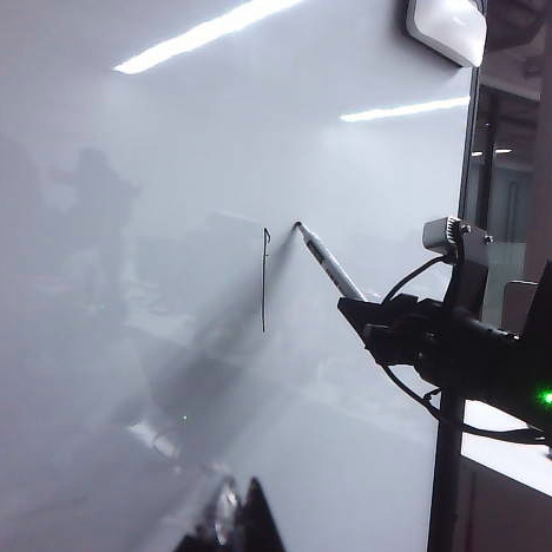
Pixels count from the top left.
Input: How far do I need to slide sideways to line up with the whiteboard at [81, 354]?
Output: left: 15.2 centimetres
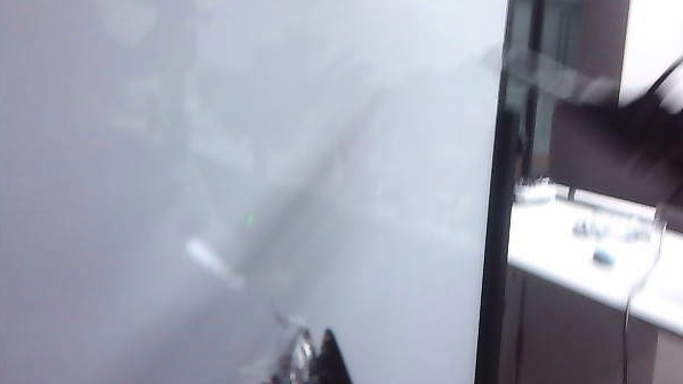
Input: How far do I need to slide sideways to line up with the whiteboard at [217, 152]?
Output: left: 12.4 centimetres
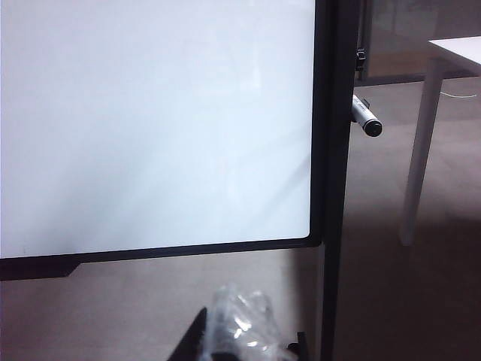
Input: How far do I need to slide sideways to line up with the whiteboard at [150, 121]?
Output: left: 9.8 centimetres
